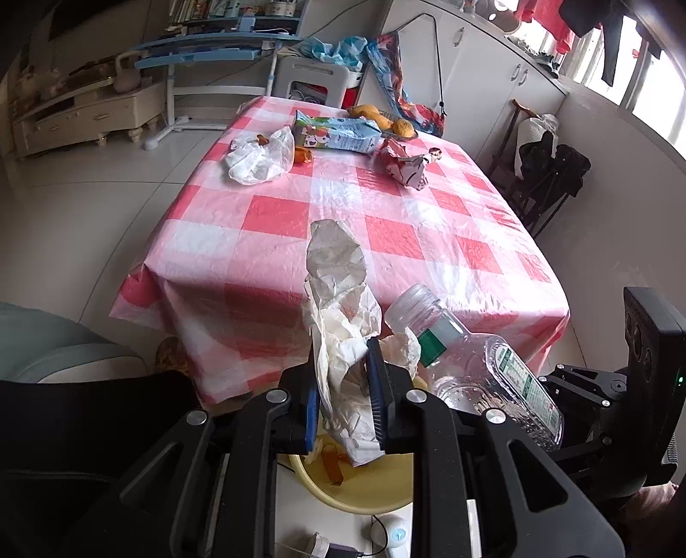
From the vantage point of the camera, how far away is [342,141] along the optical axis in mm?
331

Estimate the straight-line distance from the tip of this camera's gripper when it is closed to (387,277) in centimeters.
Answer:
10.1

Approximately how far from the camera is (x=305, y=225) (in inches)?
9.10

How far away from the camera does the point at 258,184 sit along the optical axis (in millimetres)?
253

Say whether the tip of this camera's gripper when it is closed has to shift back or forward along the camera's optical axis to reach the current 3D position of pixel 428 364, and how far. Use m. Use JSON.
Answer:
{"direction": "forward", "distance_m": 0.023}

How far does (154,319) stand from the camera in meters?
0.21

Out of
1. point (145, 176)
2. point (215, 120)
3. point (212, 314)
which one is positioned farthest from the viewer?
point (215, 120)

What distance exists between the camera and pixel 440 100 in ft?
3.53

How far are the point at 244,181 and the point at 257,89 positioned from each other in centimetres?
124.8

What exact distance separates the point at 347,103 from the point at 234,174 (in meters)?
1.17

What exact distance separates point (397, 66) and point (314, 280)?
4.304ft

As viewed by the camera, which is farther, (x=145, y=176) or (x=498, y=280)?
(x=145, y=176)

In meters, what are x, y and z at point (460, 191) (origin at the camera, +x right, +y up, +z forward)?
(0.194, 0.143, 0.385)

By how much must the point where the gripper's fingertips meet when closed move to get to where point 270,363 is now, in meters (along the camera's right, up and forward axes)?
(-0.094, -0.078, 0.202)

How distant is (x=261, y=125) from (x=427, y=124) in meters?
1.12

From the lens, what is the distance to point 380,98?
1.09m

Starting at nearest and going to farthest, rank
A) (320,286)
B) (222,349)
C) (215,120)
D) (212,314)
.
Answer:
(320,286) → (212,314) → (222,349) → (215,120)

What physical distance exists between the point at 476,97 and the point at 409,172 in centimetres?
129.8

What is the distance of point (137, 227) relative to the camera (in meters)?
0.69

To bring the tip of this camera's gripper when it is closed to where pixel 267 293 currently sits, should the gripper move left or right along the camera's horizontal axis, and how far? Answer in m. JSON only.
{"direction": "left", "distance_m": 0.052}

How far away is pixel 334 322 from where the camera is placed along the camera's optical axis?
0.10 meters

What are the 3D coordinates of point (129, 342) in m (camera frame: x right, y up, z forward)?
(-0.514, -0.154, 0.474)

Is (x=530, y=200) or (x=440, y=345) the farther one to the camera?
(x=530, y=200)

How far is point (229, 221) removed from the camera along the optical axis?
0.685ft

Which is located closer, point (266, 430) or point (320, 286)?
point (266, 430)

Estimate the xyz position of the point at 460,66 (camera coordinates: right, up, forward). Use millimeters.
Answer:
(604, 1078, 914)

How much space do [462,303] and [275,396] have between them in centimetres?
19.6
